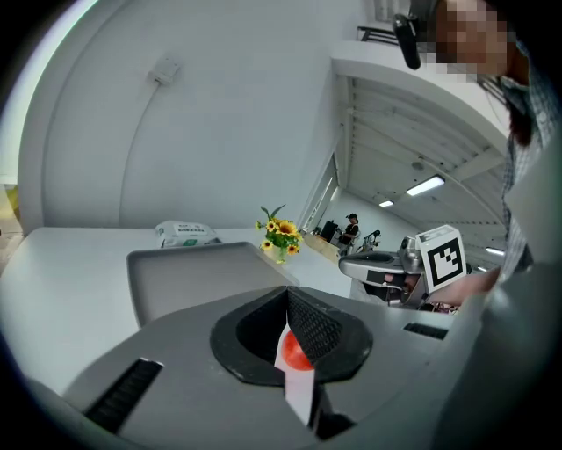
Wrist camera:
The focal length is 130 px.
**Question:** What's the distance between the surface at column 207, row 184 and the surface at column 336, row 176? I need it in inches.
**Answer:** My estimate is 163.5 inches.

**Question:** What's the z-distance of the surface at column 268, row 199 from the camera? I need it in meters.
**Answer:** Roughly 1.055 meters.

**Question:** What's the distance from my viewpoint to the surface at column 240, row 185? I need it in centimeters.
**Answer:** Somewhere near 73.2 centimeters.

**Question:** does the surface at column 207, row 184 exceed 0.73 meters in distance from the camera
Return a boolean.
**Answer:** False

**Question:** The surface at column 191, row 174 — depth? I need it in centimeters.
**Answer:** 46.4 centimeters, roughly.

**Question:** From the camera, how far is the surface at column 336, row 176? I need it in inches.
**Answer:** It's roughly 154.1 inches from the lens.

